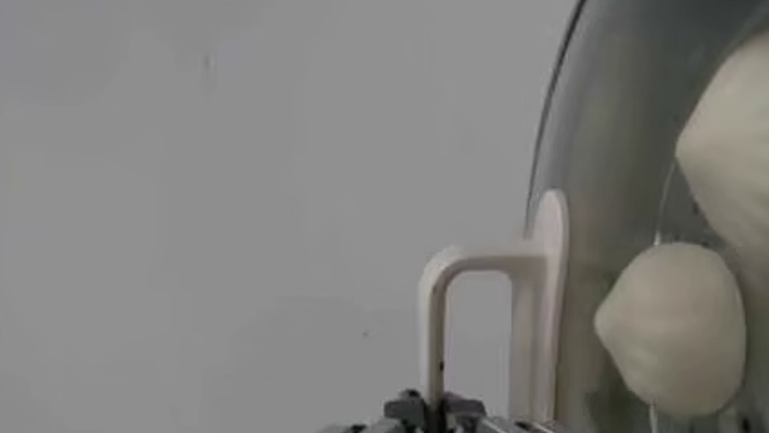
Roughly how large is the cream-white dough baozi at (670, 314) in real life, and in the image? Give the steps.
Real span ≈ 7.2 cm
Endpoints: (637, 256), (722, 406)
Apparent span = √((722 - 637)² + (406 - 256)²) = 172 px
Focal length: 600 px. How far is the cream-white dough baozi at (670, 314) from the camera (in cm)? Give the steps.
Depth = focal length × real span / apparent span = 600 × 7.2 / 172 = 25.1 cm
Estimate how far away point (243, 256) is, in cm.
52.9
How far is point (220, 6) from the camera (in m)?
0.49
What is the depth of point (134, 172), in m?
0.52
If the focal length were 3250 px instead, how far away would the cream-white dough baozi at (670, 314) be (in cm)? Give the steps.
Depth = focal length × real span / apparent span = 3250 × 7.2 / 172 = 136.0 cm
